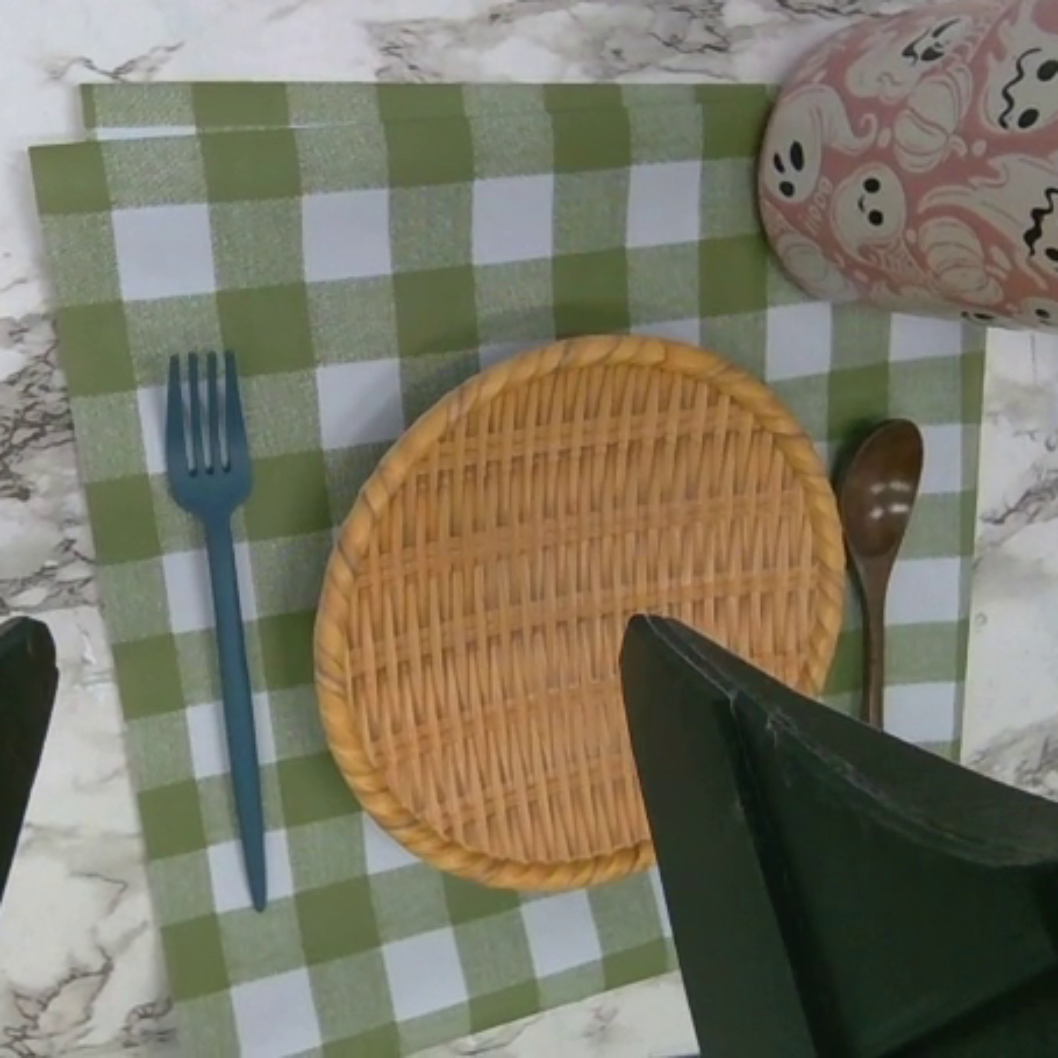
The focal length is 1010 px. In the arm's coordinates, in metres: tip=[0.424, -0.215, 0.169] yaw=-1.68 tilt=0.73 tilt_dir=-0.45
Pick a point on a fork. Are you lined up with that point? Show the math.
Fork: at (205, 447)
Spot straight below the gripper: (210, 485)
Offset right in the picture ≈ -0.001 m
Offset up in the picture ≈ 0.010 m
Picture right, in the arm's axes = (cos(yaw), sin(yaw)) = (cos(-1.68), sin(-1.68)) = (-0.109, -0.994)
Picture up, in the arm's axes = (-sin(yaw), cos(yaw)) = (0.994, -0.109)
Move = offset right * picture right + offset up * picture up = -0.001 * (-0.109, -0.994) + 0.010 * (0.994, -0.109) = (0.010, 0.000) m
Target = tip + move = (0.424, -0.215) + (0.010, 0.000) = (0.434, -0.215) m
Distance to move = sqrt(0.010^2 + 0.000^2) = 0.010 m
Lined up (within 0.02 m)? 0.010 < 0.02, so yes
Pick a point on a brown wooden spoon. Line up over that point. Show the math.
Brown wooden spoon: at (884, 466)
Spot straight below the gripper: (210, 485)
Offset right in the picture ≈ 0.222 m
Offset up in the picture ≈ -0.003 m
Picture right, in the arm's axes = (cos(yaw), sin(yaw)) = (cos(-1.68), sin(-1.68)) = (-0.109, -0.994)
Picture up, in the arm's axes = (-sin(yaw), cos(yaw)) = (0.994, -0.109)
Move = offset right * picture right + offset up * picture up = 0.222 * (-0.109, -0.994) + (-0.003) * (0.994, -0.109) = (-0.027, -0.220) m
Target = tip + move = (0.424, -0.215) + (-0.027, -0.220) = (0.397, -0.435) m
Distance to move = sqrt((-0.027)^2 + (-0.220)^2) = 0.222 m
Lined up before moving (within 0.02 m)? 0.222 >= 0.02, so no
